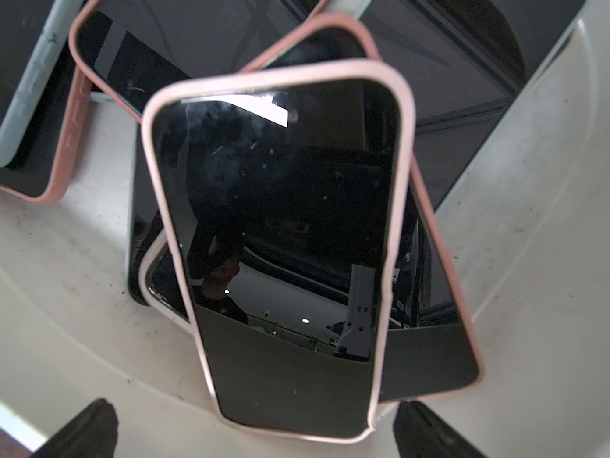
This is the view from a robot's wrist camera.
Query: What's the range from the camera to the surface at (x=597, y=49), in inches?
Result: 6.6 in or so.
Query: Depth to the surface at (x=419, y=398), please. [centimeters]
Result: It's 14.7 cm away.
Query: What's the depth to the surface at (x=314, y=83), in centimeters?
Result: The depth is 7.8 cm.
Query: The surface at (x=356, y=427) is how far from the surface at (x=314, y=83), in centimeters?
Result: My estimate is 13.7 cm.
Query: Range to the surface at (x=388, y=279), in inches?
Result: Its depth is about 4.0 in.
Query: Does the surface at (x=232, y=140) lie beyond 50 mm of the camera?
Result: Yes.
